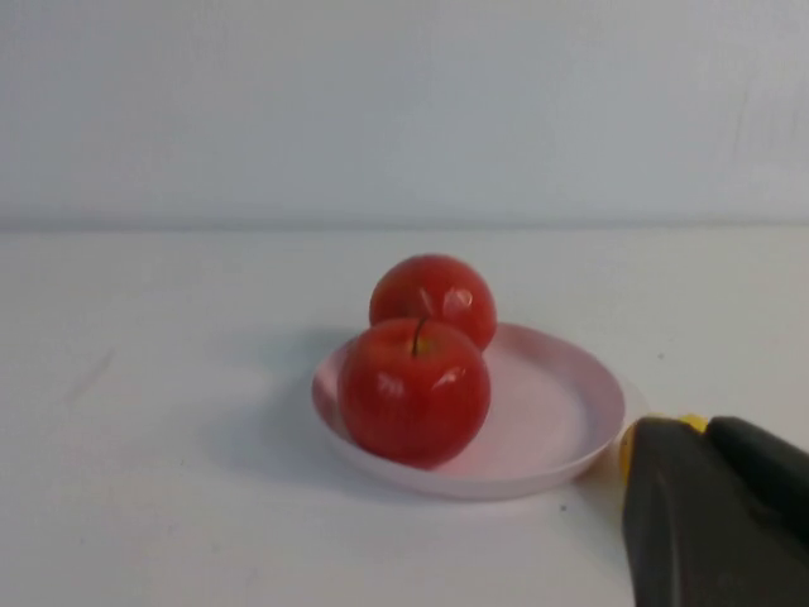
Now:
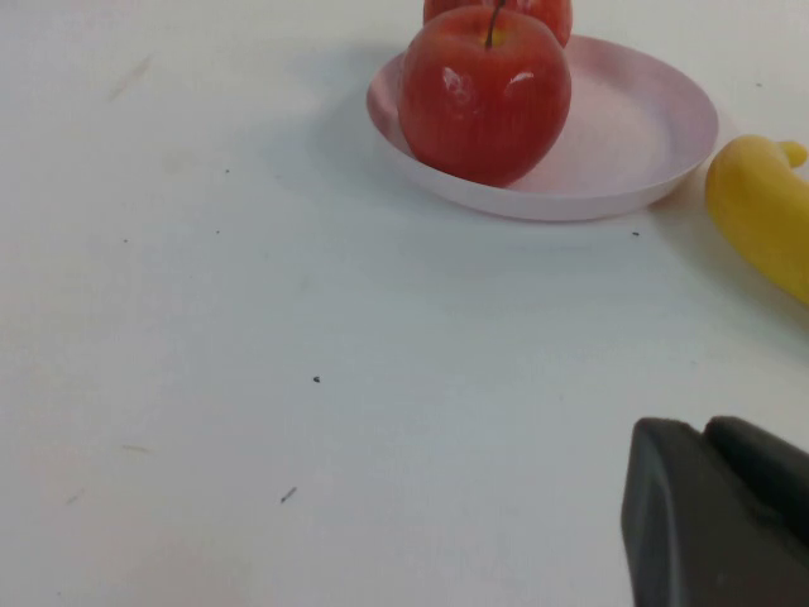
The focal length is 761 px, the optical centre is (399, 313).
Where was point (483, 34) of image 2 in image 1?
[409, 346]
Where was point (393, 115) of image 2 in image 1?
[336, 404]
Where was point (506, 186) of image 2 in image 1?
[439, 468]
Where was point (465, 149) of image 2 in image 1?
[400, 440]
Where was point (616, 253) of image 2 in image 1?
[543, 533]
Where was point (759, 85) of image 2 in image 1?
[662, 359]
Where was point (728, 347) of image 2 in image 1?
out of view
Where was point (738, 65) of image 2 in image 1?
[643, 340]
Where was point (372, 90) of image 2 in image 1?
[317, 378]
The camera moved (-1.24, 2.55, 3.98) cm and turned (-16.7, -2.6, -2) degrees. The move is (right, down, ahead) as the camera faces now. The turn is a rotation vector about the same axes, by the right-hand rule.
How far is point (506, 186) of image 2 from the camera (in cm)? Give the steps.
In image 1: (439, 468)
Lens distortion: small
Corrected for the turn = (439, 468) rotated by (16.7, 2.6, 2) degrees = (472, 246)
Shift in y = 246 - 186 = 60 px
Pixels from centre = 246 - 313 = -67 px
Depth = (focal length * move down - pixels from centre * move ahead) / shift = (761 * 2.55 - (-67) * 3.98) / 60 = (1940.55 - (-266.66)) / 60 = 2207.21 / 60 = 36.8 cm
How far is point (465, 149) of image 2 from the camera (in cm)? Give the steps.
In image 1: (400, 440)
Lens distortion: small
Corrected for the turn = (400, 440) rotated by (16.7, 2.6, 2) degrees = (434, 217)
Shift in y = 217 - 149 = 68 px
Pixels from centre = 217 - 313 = -96 px
Depth = (focal length * move down - pixels from centre * move ahead) / shift = (761 * 2.55 - (-96) * 3.98) / 68 = (1940.55 - (-382.08)) / 68 = 2322.63 / 68 = 34.2 cm
